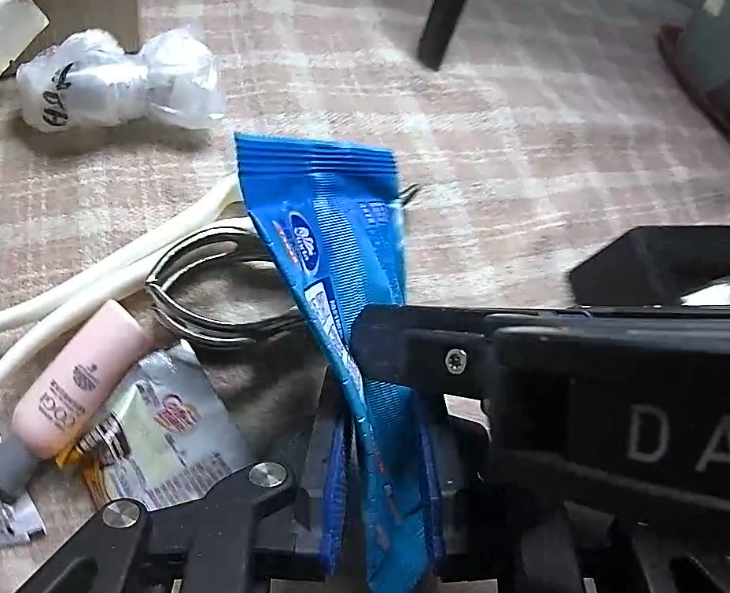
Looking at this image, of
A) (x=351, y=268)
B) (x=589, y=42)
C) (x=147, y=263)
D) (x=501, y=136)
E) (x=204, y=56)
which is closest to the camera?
(x=351, y=268)

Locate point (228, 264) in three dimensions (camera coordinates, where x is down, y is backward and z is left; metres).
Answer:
(-0.011, -0.167, 0.048)

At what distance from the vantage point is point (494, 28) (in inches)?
10.25

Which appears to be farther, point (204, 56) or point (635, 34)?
point (635, 34)

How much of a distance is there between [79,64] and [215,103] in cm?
5.7

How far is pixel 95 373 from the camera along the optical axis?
126 mm

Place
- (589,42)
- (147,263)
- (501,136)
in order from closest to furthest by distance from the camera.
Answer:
(147,263)
(501,136)
(589,42)

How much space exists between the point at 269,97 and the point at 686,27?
1.191ft

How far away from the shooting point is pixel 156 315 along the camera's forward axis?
0.501 ft

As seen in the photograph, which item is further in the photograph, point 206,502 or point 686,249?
point 686,249

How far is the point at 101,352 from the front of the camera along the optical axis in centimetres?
12.8

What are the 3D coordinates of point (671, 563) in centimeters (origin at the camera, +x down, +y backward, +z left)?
(4.2, -5.4, -4.5)

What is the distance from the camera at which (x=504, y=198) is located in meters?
0.212

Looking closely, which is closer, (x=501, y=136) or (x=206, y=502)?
(x=206, y=502)

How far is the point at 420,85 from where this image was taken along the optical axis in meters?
0.223

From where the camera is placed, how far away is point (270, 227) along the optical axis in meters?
0.103

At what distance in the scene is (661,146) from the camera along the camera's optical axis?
270 mm

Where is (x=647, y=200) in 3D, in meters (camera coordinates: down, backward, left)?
(-0.053, -0.244, -0.164)

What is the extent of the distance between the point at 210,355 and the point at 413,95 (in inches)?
6.00

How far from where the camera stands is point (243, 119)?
0.188m

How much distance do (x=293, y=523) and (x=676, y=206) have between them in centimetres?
28.7

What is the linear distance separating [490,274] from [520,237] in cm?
2.7

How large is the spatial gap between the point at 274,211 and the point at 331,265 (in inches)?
0.84
